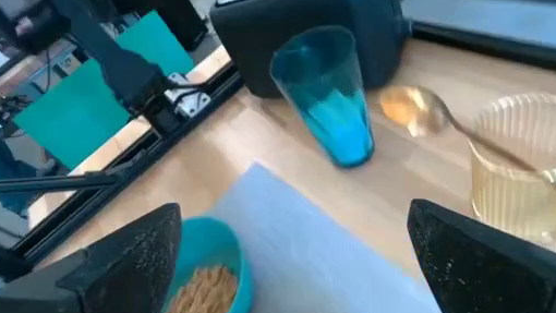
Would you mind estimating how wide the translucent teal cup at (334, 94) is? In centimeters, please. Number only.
7.7
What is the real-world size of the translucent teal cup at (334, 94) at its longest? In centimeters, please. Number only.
15.8
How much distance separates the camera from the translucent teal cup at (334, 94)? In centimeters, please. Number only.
35.7
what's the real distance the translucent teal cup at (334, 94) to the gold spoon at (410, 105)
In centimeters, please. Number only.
10.3
